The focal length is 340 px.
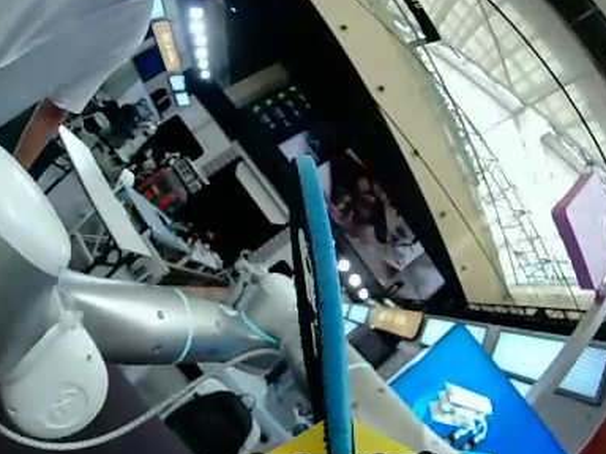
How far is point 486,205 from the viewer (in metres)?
5.859

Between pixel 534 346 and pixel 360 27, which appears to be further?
pixel 360 27

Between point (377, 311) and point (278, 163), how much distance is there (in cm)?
368.1

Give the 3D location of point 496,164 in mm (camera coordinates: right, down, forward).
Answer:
(3433, -1290, 5308)

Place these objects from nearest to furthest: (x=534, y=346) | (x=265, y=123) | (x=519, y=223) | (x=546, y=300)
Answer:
(x=534, y=346) → (x=546, y=300) → (x=519, y=223) → (x=265, y=123)

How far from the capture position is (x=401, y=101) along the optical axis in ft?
20.265

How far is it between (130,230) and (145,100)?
5.448m

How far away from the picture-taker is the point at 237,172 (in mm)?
6809

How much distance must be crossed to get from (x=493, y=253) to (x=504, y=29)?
4.400 m

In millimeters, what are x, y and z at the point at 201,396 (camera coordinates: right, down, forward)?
(-524, 798, 1429)

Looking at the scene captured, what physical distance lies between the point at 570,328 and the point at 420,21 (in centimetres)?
591.8

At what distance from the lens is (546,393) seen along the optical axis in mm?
1331

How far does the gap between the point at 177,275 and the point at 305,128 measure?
4787 mm

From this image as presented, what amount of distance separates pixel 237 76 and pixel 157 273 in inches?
251.70

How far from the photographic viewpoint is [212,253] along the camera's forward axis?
617.6 cm

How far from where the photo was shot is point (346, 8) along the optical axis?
585.5 centimetres

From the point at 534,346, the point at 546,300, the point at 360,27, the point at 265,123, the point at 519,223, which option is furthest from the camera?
the point at 265,123

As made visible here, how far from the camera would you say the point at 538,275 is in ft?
15.255

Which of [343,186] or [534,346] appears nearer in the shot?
[534,346]

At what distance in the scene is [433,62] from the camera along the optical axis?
5.680m

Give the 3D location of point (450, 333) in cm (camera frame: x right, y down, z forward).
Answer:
(62.9, 44.2, 127.2)

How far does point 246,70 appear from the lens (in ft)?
23.948
